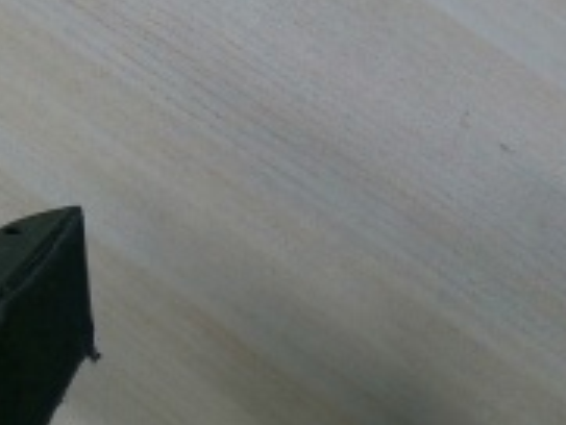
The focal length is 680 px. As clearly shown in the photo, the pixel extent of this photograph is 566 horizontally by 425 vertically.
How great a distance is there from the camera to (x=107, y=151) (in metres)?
0.144

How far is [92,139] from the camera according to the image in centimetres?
14.4

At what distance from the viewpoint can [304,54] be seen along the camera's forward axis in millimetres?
149

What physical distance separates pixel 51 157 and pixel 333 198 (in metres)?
0.060

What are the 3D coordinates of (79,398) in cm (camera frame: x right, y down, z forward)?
(-4.0, 3.7, 13.4)

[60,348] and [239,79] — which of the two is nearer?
[60,348]

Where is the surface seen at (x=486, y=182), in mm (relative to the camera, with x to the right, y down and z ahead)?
(44, -6, 146)

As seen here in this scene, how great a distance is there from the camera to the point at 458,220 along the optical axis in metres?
0.144

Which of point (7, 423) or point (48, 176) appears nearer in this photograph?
point (7, 423)

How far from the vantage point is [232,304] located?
13.9 cm

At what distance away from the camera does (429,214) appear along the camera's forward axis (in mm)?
144

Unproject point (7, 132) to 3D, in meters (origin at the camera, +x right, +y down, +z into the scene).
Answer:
(-0.058, -0.017, 0.143)

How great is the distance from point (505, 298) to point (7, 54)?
0.118m

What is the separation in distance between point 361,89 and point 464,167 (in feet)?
0.092

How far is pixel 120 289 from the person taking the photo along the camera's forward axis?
0.454 feet

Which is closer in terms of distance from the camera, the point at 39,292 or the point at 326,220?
the point at 39,292

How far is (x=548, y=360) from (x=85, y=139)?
0.351 ft

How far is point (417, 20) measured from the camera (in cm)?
15.2

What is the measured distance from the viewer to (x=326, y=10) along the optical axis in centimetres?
15.1

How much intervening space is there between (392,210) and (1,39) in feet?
0.303
